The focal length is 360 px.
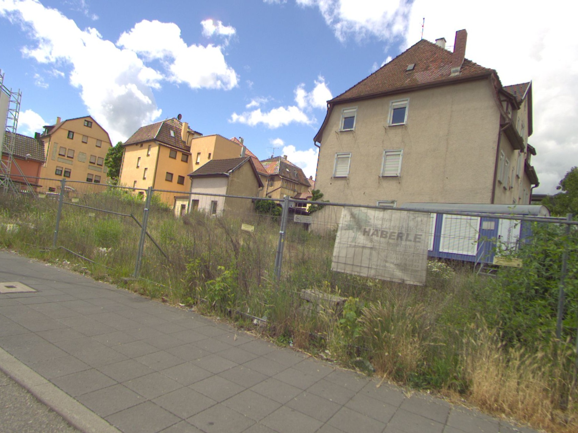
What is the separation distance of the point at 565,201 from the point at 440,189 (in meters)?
23.7

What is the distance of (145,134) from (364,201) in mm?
40592

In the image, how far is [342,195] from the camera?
2303 centimetres

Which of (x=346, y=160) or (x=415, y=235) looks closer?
(x=415, y=235)

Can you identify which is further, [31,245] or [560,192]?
[560,192]

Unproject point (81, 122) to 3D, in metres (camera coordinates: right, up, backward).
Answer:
(-35.13, 15.38, -59.37)

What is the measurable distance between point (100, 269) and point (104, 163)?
208 feet

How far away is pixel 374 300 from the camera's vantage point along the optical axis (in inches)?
261

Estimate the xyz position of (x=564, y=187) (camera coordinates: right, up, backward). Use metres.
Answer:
(25.96, 2.64, -34.82)

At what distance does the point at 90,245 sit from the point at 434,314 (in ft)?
25.9

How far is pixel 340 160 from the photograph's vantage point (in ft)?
77.5

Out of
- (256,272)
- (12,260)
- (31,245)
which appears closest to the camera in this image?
(256,272)

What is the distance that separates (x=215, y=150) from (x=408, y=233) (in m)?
44.8

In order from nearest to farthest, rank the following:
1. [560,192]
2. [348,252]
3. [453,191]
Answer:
[348,252]
[453,191]
[560,192]

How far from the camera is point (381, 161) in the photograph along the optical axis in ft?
71.3

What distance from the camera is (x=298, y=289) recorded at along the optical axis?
6.38 m

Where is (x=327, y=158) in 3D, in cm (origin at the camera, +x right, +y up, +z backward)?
(255, 374, -2425)

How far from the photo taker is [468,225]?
1532 cm

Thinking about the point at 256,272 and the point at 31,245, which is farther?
the point at 31,245

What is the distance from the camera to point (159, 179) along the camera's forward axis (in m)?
47.2

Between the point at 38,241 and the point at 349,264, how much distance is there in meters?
8.36

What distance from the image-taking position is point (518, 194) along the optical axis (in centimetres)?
2349

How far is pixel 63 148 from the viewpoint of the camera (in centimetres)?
5772
